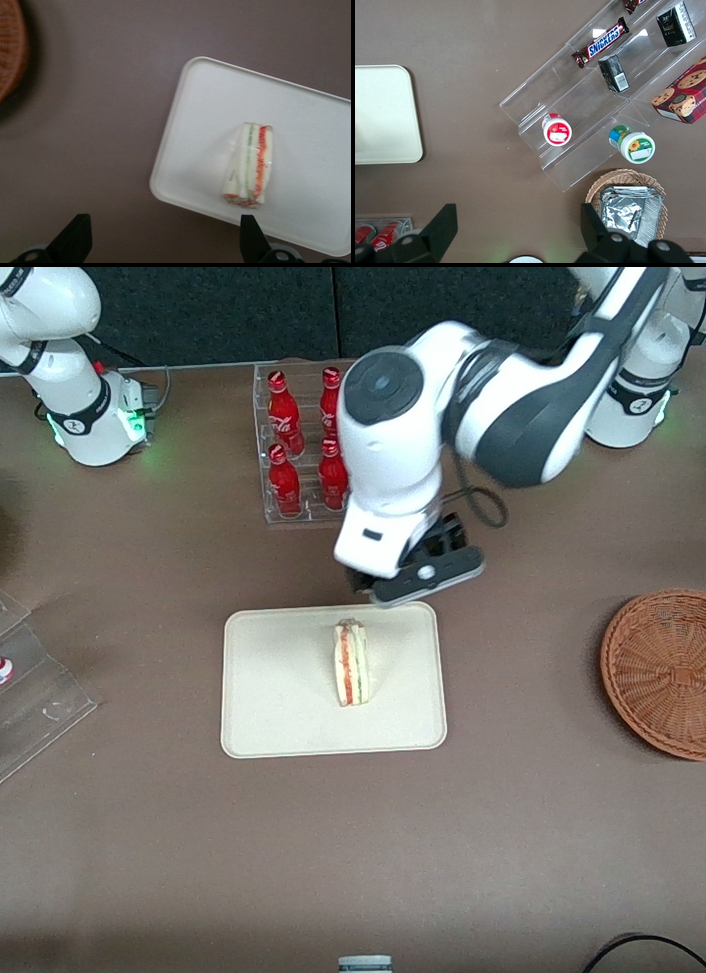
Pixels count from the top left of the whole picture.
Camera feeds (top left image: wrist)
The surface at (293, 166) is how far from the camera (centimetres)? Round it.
43 cm from the camera.
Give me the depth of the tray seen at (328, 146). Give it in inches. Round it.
The depth is 17 in.
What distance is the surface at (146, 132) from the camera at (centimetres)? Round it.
46 cm, roughly.
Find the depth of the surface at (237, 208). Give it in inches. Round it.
The depth is 18 in.
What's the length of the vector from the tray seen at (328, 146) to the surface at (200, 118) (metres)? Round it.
About 0.23 m.
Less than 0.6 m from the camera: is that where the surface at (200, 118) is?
yes
